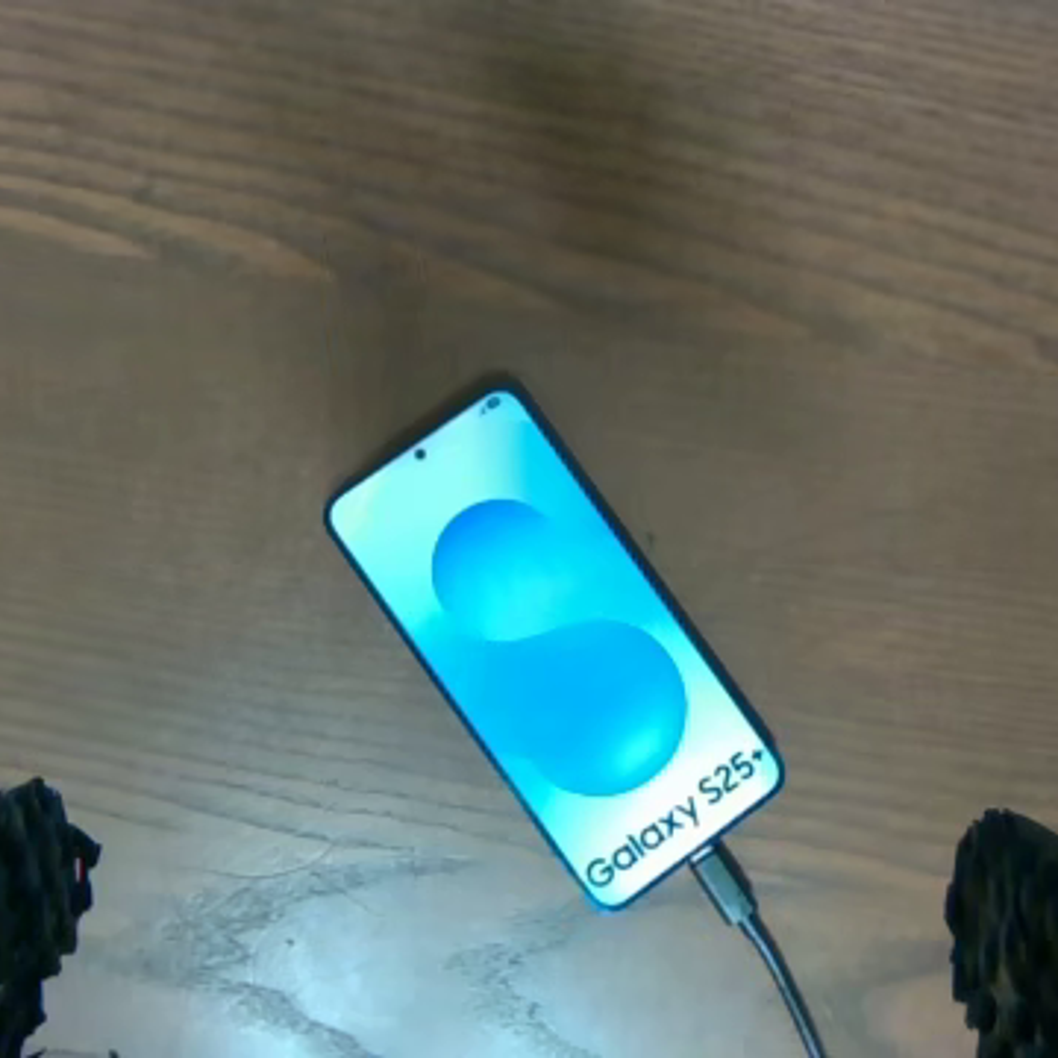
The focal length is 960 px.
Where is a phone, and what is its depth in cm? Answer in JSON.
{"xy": [486, 545], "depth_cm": 30.0}
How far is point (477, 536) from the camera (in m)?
0.30
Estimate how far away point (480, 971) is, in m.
0.30
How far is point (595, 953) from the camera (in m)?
0.30
